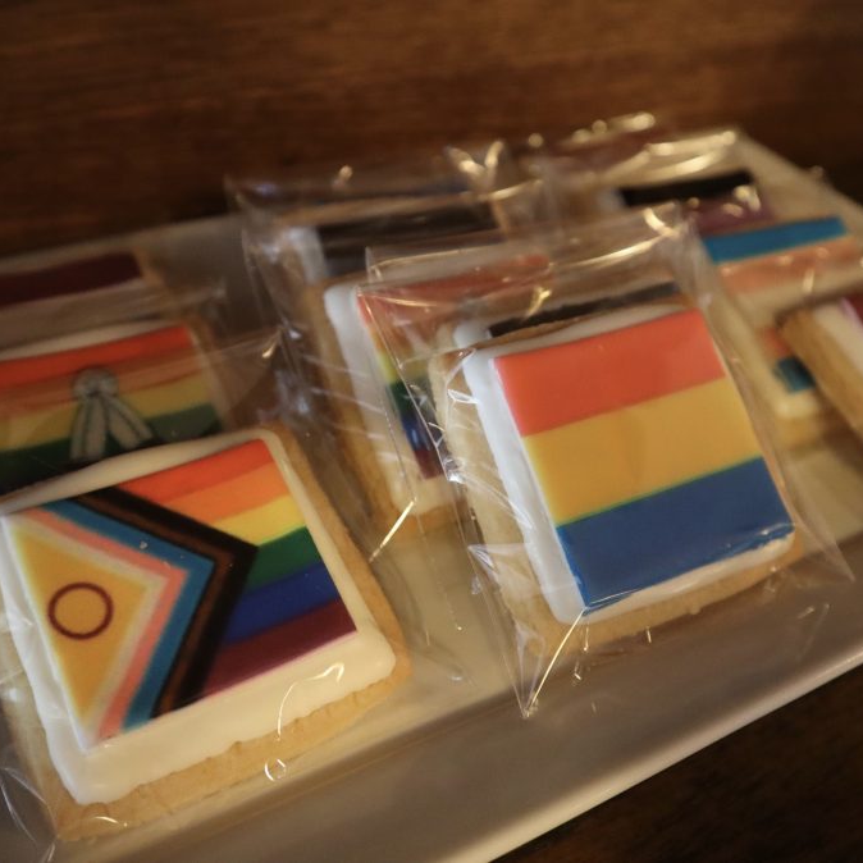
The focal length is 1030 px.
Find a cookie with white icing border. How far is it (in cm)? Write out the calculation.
Position in the image: (176, 624)
Opposite edges: (3, 694), (361, 556)
Apparent span = √((361 − 3)² + (694 − 556)²) = 384 px
Actual span ≈ 6.9 cm
Distance = focal length × actual span ÷ apparent span = 1030 × 6.9 ÷ 384 = 18.5 cm
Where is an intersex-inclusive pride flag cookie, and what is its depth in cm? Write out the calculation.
Position in the image: (173, 587)
Opposite edges: (40, 626), (315, 544)
Apparent span = √((315 − 40)² + (626 − 544)²) = 287 px
Actual span ≈ 5.2 cm
Distance = focal length × actual span ÷ apparent span = 1030 × 5.2 ÷ 287 = 18.7 cm
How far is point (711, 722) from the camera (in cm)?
19.5
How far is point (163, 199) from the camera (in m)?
0.268
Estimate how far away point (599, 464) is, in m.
0.205
